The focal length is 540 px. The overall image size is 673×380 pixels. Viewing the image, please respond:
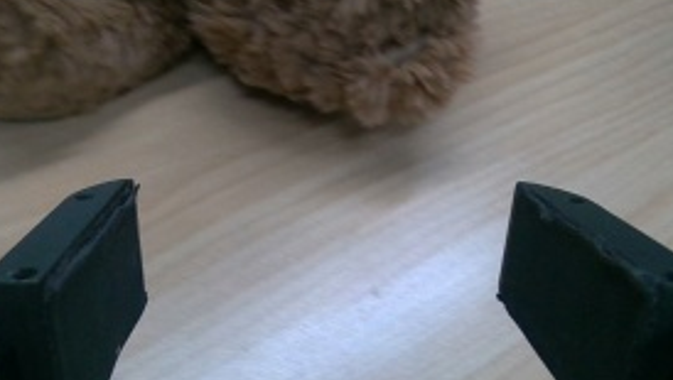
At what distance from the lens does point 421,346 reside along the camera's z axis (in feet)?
0.57

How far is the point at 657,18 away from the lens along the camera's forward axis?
1.055ft

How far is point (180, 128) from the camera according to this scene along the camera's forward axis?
22.1cm

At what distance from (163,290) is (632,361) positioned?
0.462ft

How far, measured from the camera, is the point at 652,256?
0.08m

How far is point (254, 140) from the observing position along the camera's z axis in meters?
0.22

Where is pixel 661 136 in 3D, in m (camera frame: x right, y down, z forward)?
(0.147, -0.024, 0.258)

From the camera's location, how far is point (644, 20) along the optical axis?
318mm

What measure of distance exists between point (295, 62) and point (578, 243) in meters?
0.14

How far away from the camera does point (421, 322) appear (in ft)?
0.59

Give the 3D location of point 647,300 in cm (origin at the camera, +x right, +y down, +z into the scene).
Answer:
(4.0, 1.4, 7.1)

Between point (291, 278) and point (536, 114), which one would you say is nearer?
point (291, 278)

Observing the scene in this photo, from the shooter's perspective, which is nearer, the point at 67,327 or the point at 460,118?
the point at 67,327

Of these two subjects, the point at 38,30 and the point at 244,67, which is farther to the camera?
the point at 244,67

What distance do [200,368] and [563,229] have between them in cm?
11.7

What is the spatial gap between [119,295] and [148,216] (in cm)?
10.5

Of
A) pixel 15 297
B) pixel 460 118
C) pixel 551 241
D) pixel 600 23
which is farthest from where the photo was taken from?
pixel 600 23

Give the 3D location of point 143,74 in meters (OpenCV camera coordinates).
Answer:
(-0.083, -0.049, 0.225)

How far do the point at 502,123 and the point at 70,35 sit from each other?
18.2 cm

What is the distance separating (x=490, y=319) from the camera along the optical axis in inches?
7.28

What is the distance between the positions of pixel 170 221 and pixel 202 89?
0.07 metres

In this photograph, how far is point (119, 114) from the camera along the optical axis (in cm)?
22.1

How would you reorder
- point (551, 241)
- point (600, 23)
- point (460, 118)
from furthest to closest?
point (600, 23) > point (460, 118) > point (551, 241)
